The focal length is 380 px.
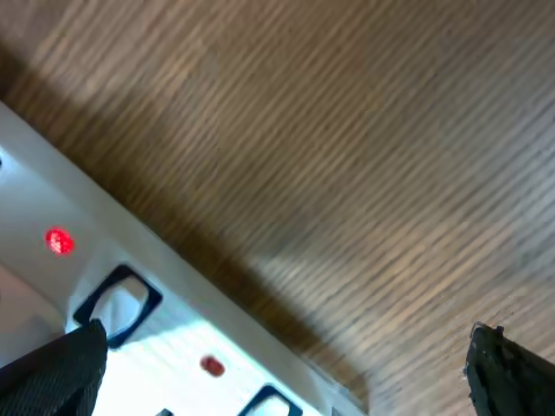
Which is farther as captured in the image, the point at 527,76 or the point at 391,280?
the point at 391,280

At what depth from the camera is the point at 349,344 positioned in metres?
0.12

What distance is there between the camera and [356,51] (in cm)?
9.8

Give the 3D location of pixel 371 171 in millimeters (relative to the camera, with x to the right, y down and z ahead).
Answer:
(27, -10, 107)

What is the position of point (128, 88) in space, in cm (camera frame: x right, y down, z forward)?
(-4.2, -3.4, 10.8)

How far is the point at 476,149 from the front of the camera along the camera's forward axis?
0.337 feet

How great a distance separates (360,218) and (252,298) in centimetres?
4.3

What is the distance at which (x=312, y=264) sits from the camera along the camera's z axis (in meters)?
0.12

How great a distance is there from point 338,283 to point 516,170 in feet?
0.20

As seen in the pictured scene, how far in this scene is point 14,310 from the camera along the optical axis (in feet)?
0.28

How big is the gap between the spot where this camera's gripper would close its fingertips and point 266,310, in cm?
2.9

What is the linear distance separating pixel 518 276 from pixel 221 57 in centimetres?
10.9

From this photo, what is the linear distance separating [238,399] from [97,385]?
0.127 feet

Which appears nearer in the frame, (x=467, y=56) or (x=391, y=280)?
(x=467, y=56)

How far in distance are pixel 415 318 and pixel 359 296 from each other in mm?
20

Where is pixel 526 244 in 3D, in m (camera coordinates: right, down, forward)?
(0.074, 0.011, 0.109)

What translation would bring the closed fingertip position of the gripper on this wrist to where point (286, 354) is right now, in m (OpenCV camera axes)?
(0.000, 0.013, 0.027)

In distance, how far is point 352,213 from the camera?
0.11m

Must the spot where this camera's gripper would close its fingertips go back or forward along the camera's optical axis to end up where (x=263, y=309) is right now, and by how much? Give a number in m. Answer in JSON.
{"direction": "forward", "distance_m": 0.029}

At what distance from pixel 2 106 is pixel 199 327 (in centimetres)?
8.4

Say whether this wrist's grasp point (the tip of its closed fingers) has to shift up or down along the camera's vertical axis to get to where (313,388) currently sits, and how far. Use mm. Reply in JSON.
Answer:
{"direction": "down", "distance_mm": 23}

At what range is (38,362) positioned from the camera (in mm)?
72

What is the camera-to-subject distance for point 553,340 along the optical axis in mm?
117

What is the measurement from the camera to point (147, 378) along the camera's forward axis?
10.7cm
